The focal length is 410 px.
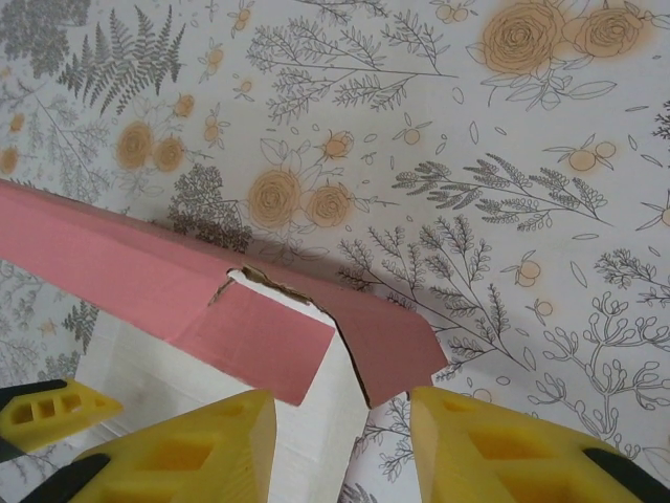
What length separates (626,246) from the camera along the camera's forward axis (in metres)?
0.191

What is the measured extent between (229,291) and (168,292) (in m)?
0.019

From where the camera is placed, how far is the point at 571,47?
0.211 m

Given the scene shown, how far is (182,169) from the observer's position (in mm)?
308

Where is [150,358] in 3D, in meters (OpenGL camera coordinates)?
(-0.138, -0.079, -0.299)

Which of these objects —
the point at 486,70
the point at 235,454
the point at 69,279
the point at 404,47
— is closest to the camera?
the point at 235,454

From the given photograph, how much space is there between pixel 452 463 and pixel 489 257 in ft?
0.544

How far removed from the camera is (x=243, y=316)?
11.2 cm

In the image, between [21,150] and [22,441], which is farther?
[21,150]

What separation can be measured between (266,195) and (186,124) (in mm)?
98

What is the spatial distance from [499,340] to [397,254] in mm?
71

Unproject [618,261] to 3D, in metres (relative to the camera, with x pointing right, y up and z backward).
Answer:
(0.133, -0.005, -0.192)

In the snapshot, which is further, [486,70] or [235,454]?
[486,70]

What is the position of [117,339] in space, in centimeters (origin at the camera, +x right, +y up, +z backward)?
(-17.1, -6.8, -31.4)

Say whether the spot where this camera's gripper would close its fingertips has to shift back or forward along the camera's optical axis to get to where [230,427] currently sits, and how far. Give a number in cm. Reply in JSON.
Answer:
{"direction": "back", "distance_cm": 2.1}

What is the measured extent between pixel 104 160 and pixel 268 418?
1.109 feet

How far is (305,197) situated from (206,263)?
14.8cm

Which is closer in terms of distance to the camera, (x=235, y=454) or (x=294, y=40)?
(x=235, y=454)

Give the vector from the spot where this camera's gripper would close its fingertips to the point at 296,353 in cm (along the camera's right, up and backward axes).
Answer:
(-1.2, 0.8, -1.7)

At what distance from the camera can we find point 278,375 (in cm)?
10.8

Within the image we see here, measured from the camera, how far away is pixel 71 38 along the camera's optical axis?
38.6cm

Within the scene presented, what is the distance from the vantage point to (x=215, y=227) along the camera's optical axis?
289 millimetres

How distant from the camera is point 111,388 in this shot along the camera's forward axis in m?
0.311

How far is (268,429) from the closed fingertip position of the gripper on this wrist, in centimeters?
1.7

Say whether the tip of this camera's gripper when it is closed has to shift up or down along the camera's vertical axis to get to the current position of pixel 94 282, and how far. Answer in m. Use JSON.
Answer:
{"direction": "up", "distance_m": 0.026}

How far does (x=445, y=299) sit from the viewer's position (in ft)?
0.725

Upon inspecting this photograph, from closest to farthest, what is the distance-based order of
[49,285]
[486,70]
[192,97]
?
[486,70] < [192,97] < [49,285]
